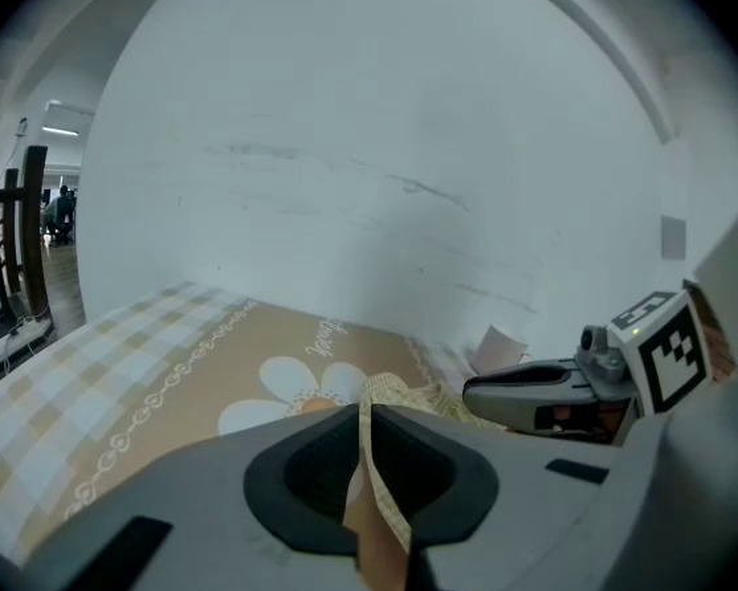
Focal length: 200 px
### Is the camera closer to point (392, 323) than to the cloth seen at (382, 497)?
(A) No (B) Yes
(A) No

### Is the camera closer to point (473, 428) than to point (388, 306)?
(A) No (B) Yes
(B) Yes

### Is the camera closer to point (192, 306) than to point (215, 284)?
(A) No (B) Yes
(B) Yes

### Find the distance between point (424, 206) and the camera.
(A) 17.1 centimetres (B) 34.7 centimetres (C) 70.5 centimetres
(B) 34.7 centimetres

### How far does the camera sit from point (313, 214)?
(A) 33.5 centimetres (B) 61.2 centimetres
(A) 33.5 centimetres

